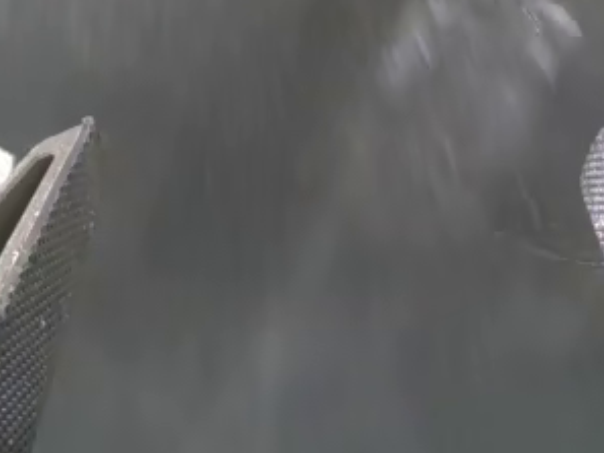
From the look of it, the spot at pixel (539, 187) is 260 millimetres from the camera.
The camera is separated from the spot at pixel (165, 321) by 268 millimetres.
The estimated depth of the spot at pixel (505, 429) from the camera is 248 millimetres.
